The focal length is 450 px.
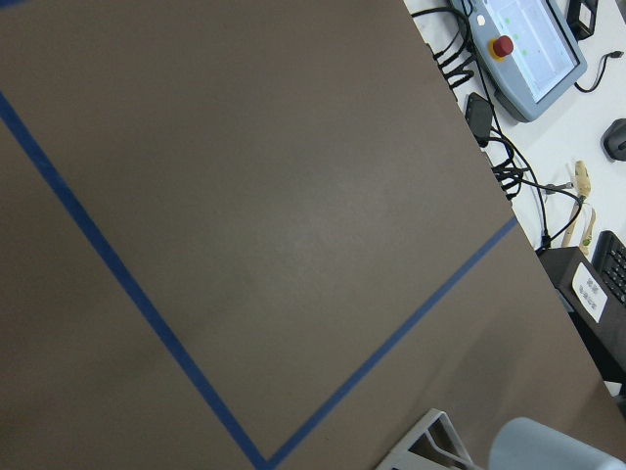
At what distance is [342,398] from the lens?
0.41 metres

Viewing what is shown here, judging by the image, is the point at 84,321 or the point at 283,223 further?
the point at 283,223

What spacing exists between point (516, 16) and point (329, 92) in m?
0.46

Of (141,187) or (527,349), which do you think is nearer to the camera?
(141,187)

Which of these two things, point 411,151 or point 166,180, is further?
point 411,151

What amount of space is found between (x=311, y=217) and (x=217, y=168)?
3.72 inches

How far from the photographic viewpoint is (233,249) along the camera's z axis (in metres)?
0.37

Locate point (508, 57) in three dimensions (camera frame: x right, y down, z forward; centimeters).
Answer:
(29.5, -26.8, 68.6)

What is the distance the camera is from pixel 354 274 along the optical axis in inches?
16.81

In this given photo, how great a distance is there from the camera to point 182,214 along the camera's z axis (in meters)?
0.36

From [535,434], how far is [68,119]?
0.44 m

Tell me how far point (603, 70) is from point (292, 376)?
2.876 feet

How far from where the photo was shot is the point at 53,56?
326mm

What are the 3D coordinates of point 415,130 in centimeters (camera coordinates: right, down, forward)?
(10.8, -11.0, 48.4)

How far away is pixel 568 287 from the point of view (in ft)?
2.08

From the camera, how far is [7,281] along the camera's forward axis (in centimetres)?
29.8

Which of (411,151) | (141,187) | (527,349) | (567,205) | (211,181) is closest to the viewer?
(141,187)

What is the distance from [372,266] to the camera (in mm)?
438

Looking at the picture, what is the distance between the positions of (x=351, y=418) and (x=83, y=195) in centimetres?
29.1

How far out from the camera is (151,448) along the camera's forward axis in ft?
1.07

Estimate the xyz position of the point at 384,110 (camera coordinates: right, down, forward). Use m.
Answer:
(0.073, -0.127, 0.468)

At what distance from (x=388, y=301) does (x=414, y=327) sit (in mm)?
41

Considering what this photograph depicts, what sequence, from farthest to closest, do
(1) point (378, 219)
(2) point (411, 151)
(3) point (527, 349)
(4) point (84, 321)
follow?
(3) point (527, 349)
(2) point (411, 151)
(1) point (378, 219)
(4) point (84, 321)
